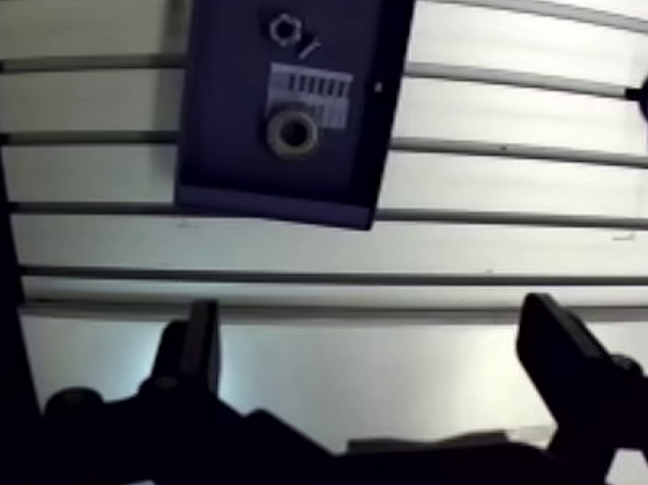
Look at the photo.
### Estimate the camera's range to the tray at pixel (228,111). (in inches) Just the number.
14.9

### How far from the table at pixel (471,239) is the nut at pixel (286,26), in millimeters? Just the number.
197

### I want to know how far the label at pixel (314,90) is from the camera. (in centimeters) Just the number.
37.7

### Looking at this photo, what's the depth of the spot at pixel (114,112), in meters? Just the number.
0.376

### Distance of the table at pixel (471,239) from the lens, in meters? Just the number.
0.439

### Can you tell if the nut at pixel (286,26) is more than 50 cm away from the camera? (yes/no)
No.

